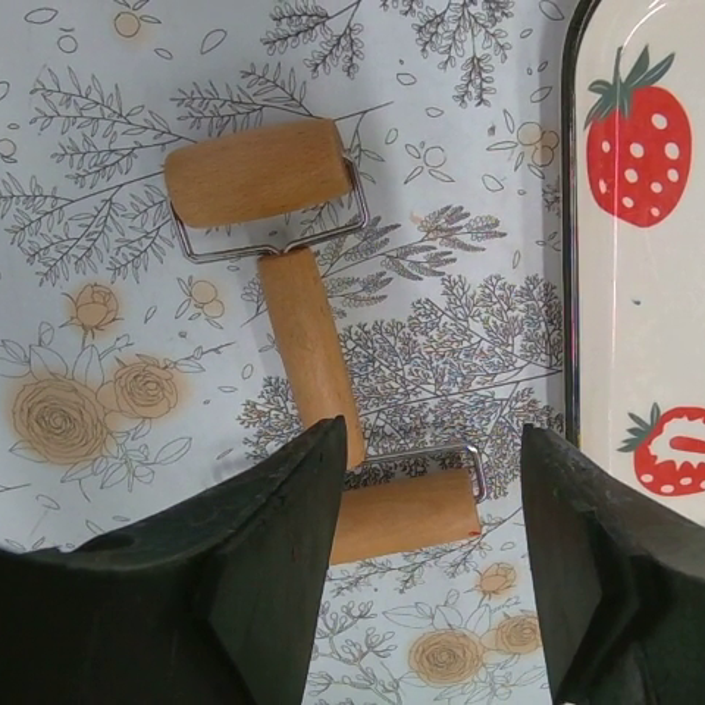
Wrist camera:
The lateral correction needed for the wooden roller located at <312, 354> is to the left.
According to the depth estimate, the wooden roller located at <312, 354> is 0.237 metres from the camera.
